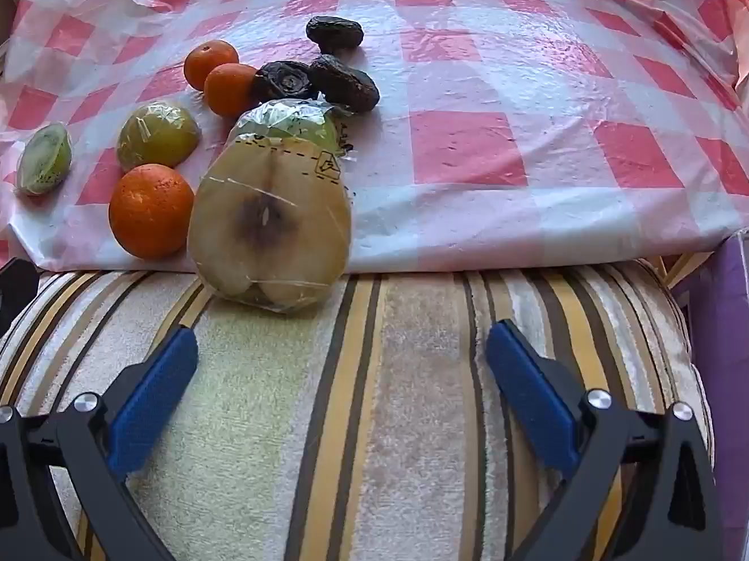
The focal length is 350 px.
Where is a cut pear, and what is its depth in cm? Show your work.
Position in the image: (270, 224)
Edges: (253, 303), (294, 137)
Size in the image = sqrt((294 - 253)**2 + (303 - 137)**2) = 171 px
True size ~ 6.1 cm
Depth = focal length * true size / size in the image = 350 * 6.1 / 171 = 12.5 cm
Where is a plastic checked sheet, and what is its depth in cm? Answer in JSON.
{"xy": [557, 49], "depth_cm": 21.5}
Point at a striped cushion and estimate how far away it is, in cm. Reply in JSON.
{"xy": [345, 444], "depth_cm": 8.6}
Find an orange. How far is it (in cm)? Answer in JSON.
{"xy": [150, 208], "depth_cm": 13.4}
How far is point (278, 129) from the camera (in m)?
0.141
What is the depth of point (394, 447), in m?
0.083
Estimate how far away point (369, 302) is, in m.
0.127
